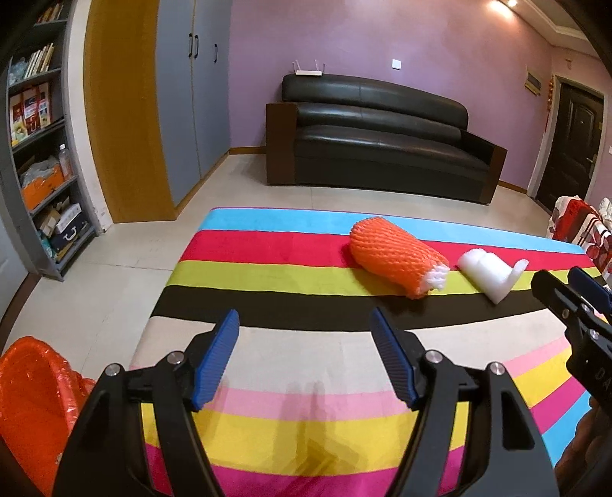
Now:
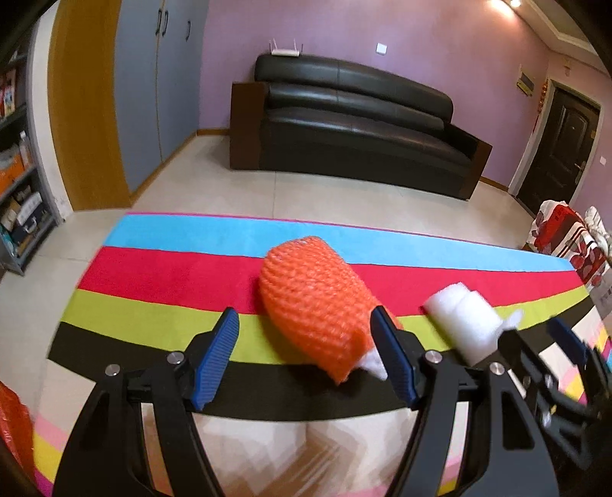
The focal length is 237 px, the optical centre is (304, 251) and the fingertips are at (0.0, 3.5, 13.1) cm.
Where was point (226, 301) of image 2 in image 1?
[326, 260]
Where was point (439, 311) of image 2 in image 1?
[468, 266]
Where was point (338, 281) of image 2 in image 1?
[404, 237]
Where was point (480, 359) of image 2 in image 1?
[502, 297]
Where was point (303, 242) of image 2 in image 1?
[374, 219]
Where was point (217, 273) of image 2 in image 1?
[313, 244]
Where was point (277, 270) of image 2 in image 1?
[363, 233]
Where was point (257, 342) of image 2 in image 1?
[354, 284]
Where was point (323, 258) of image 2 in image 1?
[391, 226]
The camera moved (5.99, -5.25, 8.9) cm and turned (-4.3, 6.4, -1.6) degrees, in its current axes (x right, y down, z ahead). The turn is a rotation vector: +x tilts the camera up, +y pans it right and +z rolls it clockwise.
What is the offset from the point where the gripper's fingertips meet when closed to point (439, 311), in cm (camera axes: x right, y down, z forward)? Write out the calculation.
In image 1: (468, 266)
Lens distortion: too large to triangulate
Depth ≈ 19.5 cm
Right of the camera ≈ 12.9 cm
Down from the camera ≈ 5.8 cm
From the fingertips = (right, down, depth) − fingertips = (12.9, 5.8, 19.5) − (0.0, 3.5, 13.1) = (12.9, 2.3, 6.4) cm
If I closed now, would that point be between the fingertips? no
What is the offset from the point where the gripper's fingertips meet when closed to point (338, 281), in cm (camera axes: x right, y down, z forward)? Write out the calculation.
In image 1: (404, 237)
Lens distortion: small
Corrected for the turn = (404, 237) rotated by (4.3, -6.4, 1.6) degrees = (375, 222)
Disparity in y = 222 − 281 = -59 px
Pixels from centre = 222 − 251 = -29 px
Depth = (focal length × move down − pixels from centre × move ahead) / disparity = (237 × (-5.25) − (-29) × 8.9) / (-59) = (-1244.25 − (-258.1)) / (-59) = -986.15 / (-59) = 16.7 cm
Right of the camera = (x − centre x) × depth / focal length = (338 − 304) × 16.7 / 237 = 2.4 cm
Down from the camera = (y − centre y) × depth / focal length = (281 − 251) × 16.7 / 237 = 2.1 cm
From the fingertips = (right, down, depth) − fingertips = (2.4, 2.1, 16.7) − (0.0, 3.5, 13.1) = (2.4, -1.4, 3.6) cm
If I closed now, would that point be between the fingertips? no
